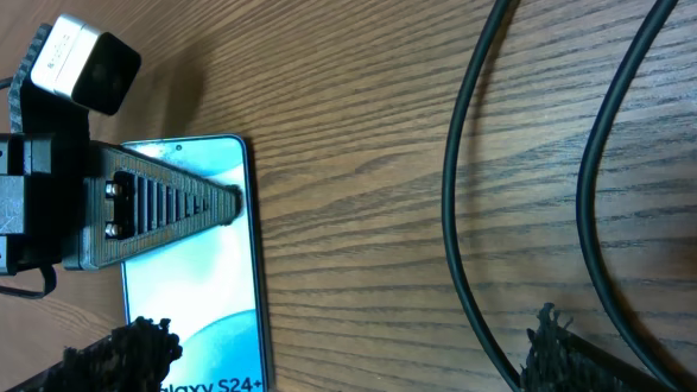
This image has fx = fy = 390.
Out of the wood table @ (355, 95) and pixel (612, 327), which one is the farther away? Answer in JSON.
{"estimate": "wood table @ (355, 95)"}
Report the depth value at pixel (106, 128). In inches, please. Answer in JSON.
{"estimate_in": 14.1}
How far away does pixel (444, 345) sit from the point where this was shot in inches? Answer in JSON.
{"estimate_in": 6.3}
Say the depth of pixel (303, 68). In inches, please. Answer in JSON.
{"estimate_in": 7.9}
Please compare pixel (539, 289) and pixel (337, 337) and say which is nearer to the camera. Answer in JSON.
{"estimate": "pixel (539, 289)"}
How far into the scene is pixel (543, 166), counting from the camera in inches? Answer in JSON.
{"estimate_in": 5.2}
